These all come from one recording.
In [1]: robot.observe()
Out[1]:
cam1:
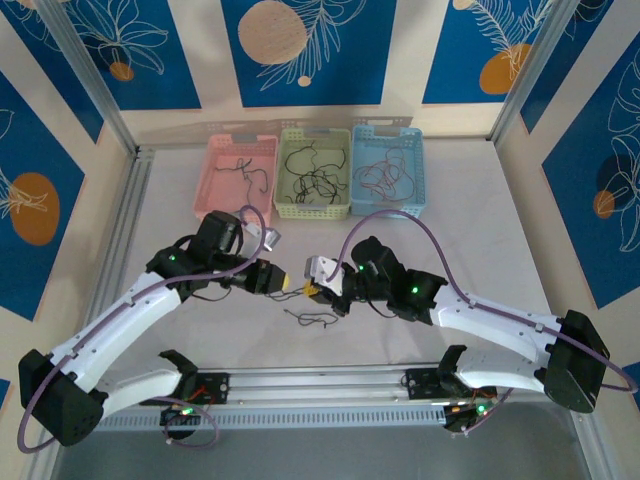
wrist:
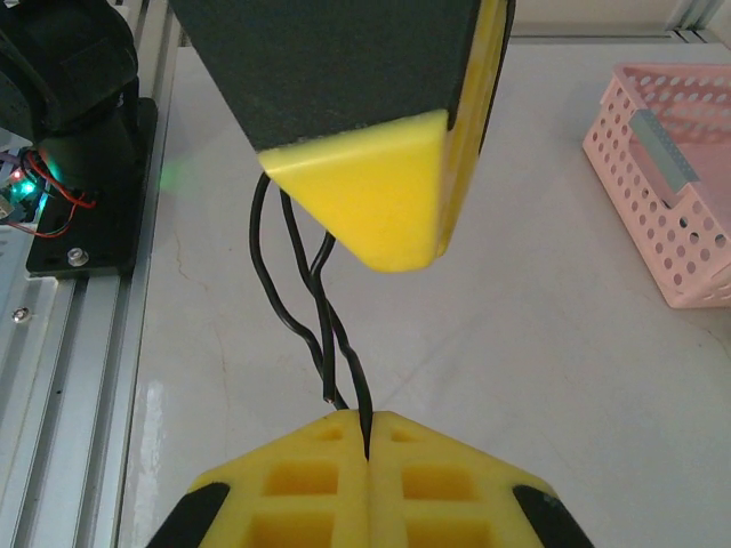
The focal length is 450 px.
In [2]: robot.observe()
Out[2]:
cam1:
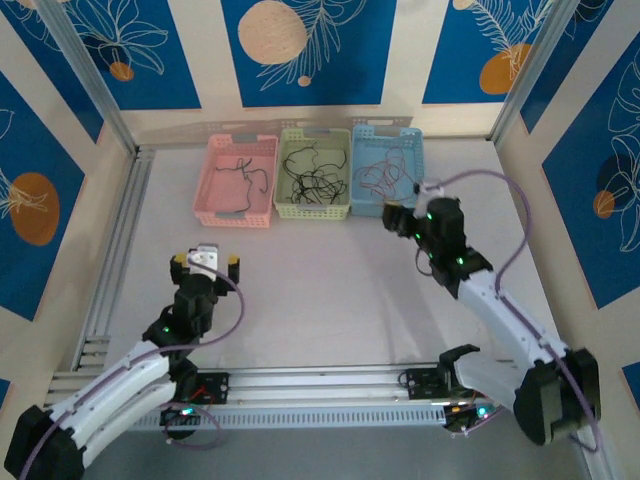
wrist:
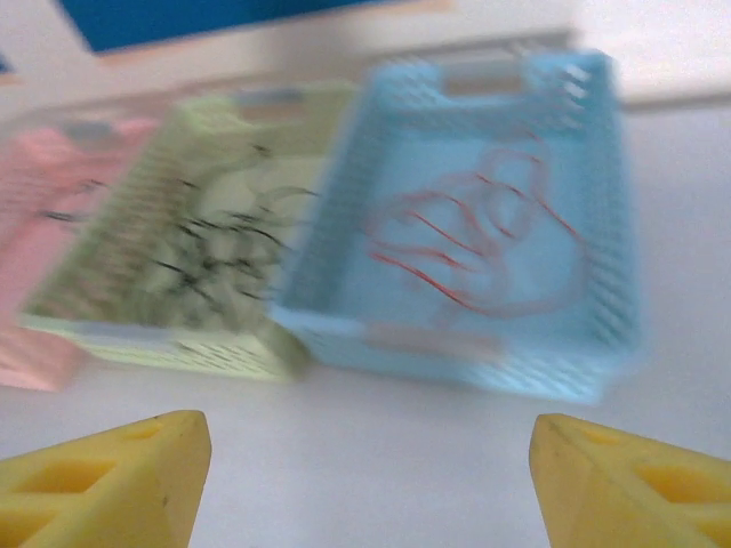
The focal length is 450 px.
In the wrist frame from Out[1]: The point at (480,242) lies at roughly 36.6 centimeters from the camera.
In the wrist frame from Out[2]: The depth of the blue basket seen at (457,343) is 23.8 centimeters.
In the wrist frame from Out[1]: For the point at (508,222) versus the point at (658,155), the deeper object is the point at (508,222).
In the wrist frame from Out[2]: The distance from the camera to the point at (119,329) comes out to 29.7 centimeters.
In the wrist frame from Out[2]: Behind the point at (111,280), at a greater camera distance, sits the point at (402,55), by 6.1 centimeters.
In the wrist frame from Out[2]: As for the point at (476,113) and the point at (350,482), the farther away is the point at (476,113).
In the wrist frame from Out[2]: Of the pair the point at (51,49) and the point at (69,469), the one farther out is the point at (51,49).
